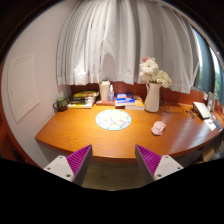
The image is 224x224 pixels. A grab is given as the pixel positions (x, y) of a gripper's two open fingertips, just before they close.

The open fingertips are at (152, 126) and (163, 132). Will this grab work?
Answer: Yes

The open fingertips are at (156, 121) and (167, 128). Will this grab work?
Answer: No

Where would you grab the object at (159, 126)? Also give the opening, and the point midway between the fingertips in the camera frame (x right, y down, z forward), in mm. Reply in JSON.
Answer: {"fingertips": [[151, 125], [164, 133]], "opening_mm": 87, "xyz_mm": [256, 99, 436]}

